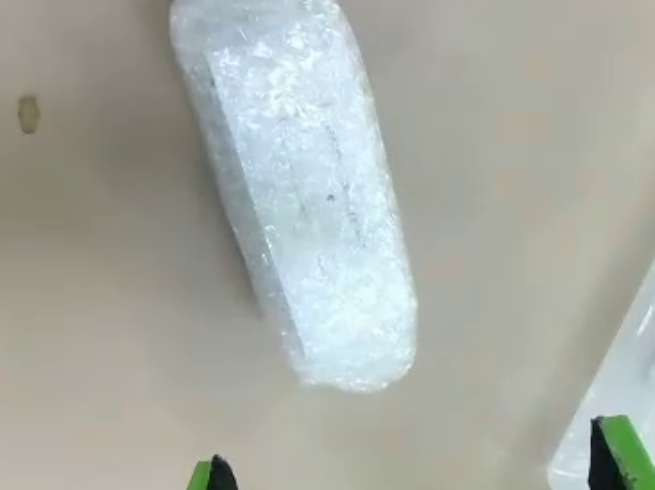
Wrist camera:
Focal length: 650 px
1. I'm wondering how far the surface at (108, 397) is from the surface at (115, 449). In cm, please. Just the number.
3.3
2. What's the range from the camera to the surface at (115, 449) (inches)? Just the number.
12.6
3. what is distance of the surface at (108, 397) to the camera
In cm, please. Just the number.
30.9
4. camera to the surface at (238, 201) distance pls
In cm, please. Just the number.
24.0
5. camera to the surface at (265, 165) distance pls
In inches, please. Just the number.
8.4
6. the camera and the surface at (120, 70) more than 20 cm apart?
Yes.
